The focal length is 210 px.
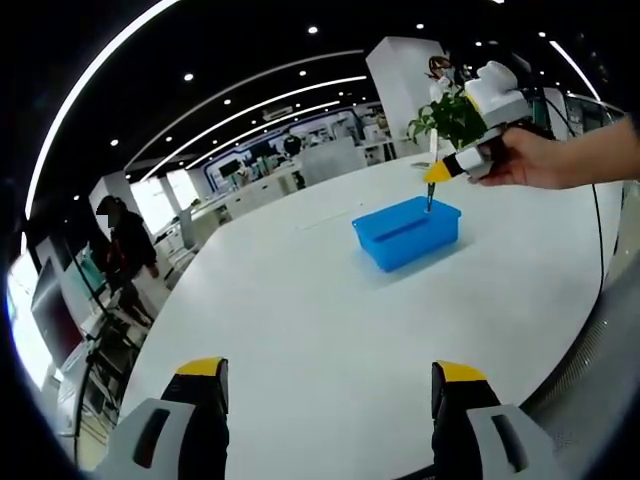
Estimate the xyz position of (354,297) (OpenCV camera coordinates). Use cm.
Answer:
(3.3, 5.5, 30.4)

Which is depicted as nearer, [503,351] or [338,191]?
[503,351]

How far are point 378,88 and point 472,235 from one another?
12.493 ft

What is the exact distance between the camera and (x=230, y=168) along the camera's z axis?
4486 millimetres

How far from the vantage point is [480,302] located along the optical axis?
215mm

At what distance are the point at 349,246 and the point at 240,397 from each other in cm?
33.6

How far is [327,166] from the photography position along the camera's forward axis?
1.627 metres

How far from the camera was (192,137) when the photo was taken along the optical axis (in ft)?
11.601

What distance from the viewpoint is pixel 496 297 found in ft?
0.682

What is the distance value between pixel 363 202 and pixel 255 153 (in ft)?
16.442

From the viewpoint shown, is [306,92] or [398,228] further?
[306,92]

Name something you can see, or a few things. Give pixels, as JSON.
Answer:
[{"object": "container", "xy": [405, 233]}]

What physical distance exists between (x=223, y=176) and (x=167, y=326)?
5232 mm

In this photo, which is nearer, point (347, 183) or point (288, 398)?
point (288, 398)

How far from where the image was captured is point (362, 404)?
0.171 metres

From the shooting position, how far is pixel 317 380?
0.210 meters

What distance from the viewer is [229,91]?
2.635 m

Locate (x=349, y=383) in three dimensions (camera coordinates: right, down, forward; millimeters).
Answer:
(19, 130, 196)
